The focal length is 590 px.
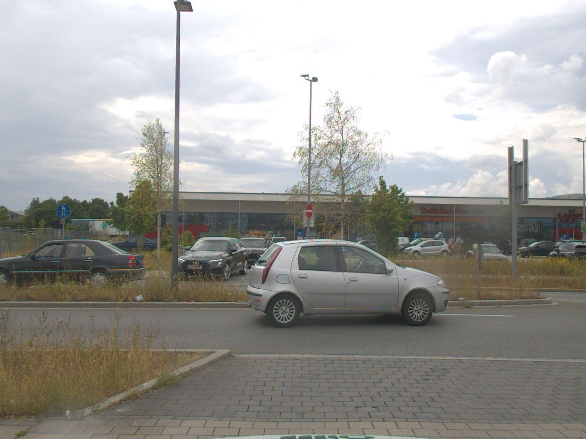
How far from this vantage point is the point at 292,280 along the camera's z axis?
1027 cm

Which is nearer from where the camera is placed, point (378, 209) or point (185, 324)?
point (185, 324)

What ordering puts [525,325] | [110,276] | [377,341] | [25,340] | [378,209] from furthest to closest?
[378,209] → [110,276] → [525,325] → [377,341] → [25,340]

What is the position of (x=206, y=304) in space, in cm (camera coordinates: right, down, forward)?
(-184, 171, 1254)

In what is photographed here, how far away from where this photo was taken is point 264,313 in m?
10.2

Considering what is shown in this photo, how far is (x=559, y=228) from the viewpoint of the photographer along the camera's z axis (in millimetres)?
75844

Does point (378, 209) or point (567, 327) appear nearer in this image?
point (567, 327)

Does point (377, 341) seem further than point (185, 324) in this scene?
No

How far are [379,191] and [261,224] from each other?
4077cm

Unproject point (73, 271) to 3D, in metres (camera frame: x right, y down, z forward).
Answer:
(-5.30, 1.21, 14.32)

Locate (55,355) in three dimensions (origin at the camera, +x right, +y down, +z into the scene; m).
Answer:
(-2.69, 1.46, 6.72)

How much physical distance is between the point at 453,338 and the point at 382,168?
19.4 m

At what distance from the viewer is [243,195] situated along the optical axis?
68178 millimetres

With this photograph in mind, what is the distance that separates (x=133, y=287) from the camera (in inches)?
520

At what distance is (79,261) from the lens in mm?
16317

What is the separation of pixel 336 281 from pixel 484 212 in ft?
227

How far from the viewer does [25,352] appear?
23.9 feet

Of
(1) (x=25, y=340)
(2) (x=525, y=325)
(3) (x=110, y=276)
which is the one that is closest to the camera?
(1) (x=25, y=340)

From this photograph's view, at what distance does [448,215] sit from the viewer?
245 feet

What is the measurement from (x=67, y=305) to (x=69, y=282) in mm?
1926

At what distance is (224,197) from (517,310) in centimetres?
5677

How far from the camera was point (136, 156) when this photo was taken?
28.1 meters

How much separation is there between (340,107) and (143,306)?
1805 cm
